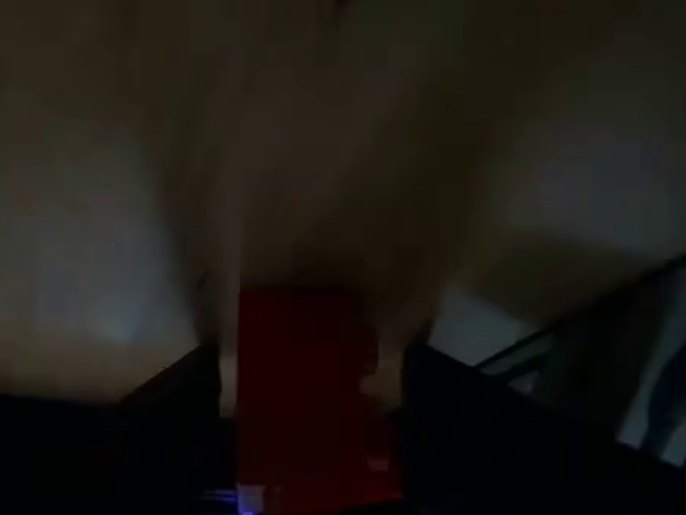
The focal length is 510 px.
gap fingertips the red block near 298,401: 3.1 centimeters
